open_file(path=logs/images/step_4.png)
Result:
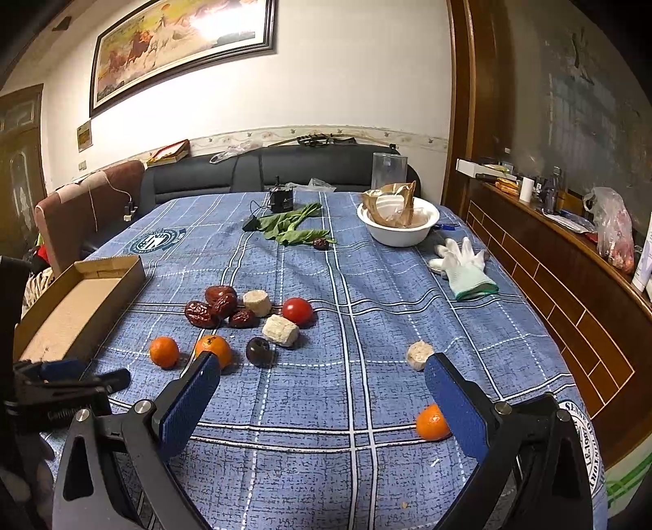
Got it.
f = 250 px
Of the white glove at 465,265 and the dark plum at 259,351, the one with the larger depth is the white glove.
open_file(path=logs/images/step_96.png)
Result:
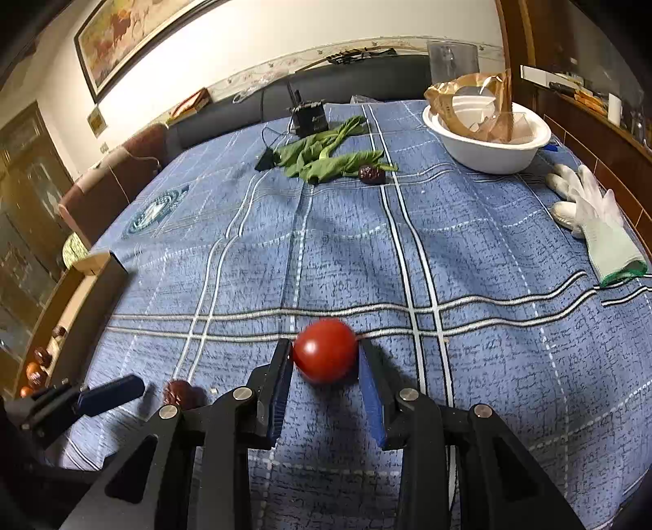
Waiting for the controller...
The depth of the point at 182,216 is 0.298 m.
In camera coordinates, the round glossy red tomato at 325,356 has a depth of 0.109 m.
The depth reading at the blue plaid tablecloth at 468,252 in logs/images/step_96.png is 0.147 m.
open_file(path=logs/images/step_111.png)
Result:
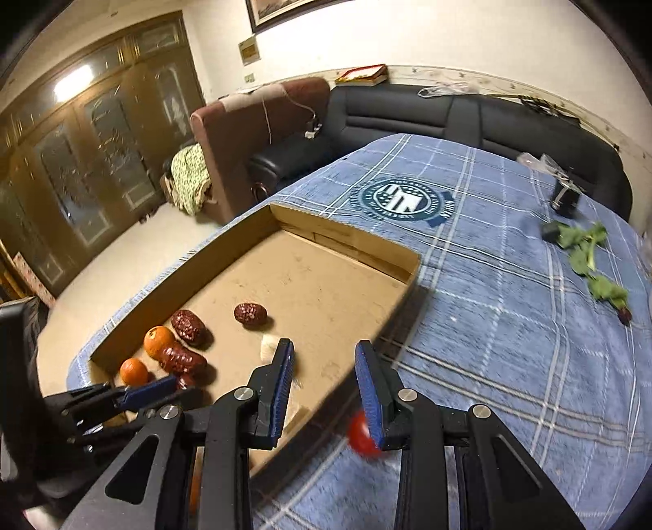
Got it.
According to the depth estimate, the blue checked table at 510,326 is 0.176 m from the camera.
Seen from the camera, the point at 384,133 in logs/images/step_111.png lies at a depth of 1.178 m.
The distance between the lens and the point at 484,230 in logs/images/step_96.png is 0.154 m.
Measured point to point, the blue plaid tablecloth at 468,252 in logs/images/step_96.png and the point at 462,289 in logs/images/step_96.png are 0.033 m apart.
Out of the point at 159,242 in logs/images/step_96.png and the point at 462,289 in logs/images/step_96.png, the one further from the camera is the point at 159,242 in logs/images/step_96.png.
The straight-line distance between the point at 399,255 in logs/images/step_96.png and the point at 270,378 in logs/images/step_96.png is 0.114 m.
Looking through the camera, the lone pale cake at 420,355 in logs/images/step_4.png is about 0.214 m away.
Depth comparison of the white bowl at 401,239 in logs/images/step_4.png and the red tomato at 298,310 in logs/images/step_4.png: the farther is the white bowl.
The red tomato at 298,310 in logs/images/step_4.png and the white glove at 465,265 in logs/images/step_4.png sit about 0.255 m from each other.
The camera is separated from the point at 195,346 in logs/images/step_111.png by 0.213 m.
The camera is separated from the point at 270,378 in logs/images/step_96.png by 0.088 m.
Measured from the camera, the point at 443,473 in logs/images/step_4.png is 0.128 m away.
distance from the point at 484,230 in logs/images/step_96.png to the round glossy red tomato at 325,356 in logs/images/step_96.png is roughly 0.146 m
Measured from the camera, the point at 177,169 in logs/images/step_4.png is 1.330 m away.
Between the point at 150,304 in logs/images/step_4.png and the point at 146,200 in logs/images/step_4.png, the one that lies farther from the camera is the point at 146,200 in logs/images/step_4.png.
